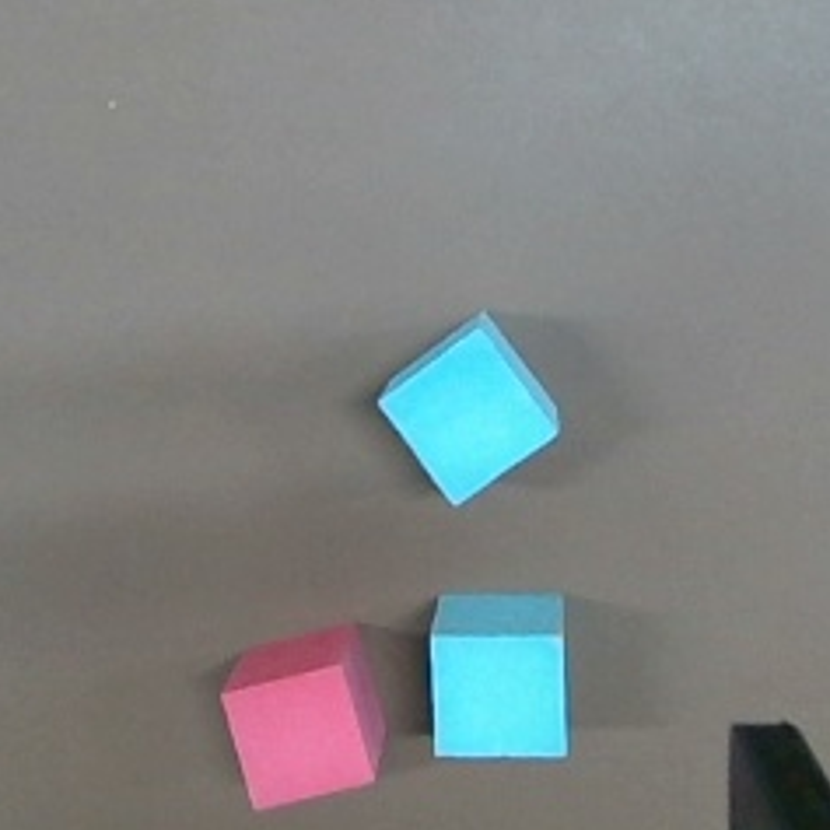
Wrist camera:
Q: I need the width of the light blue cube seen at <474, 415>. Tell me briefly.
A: My estimate is 6 cm.
